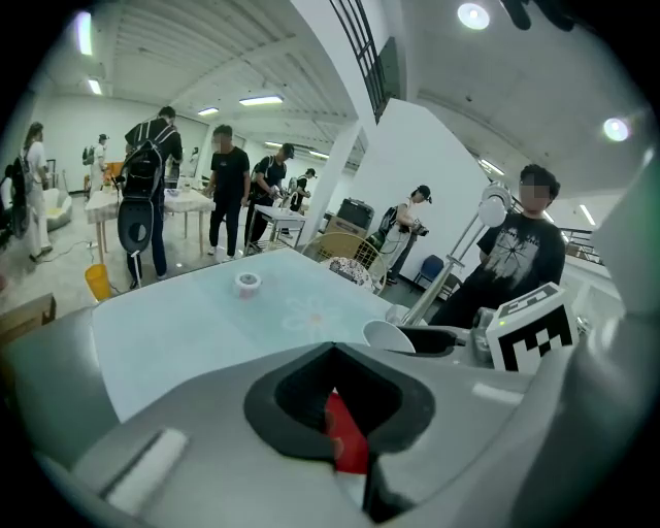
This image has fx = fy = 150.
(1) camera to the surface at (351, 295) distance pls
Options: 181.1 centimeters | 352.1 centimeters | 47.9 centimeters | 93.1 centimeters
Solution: 47.9 centimeters
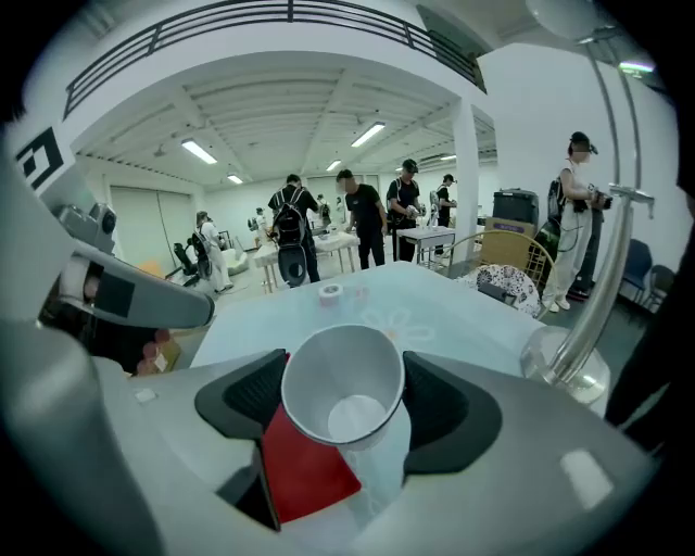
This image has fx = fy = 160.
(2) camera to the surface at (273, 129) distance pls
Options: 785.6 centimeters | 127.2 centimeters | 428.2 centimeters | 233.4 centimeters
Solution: 233.4 centimeters
